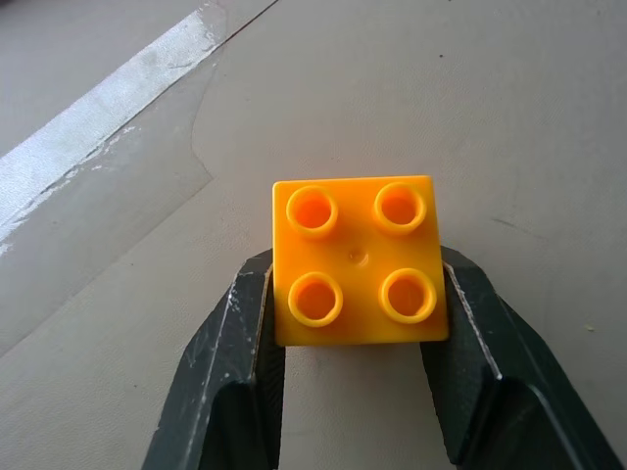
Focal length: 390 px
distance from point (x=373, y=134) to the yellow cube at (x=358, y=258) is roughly two inches
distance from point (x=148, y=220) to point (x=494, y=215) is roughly four inches
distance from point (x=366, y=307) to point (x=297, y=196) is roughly one inch
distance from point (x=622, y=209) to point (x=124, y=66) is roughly seven inches
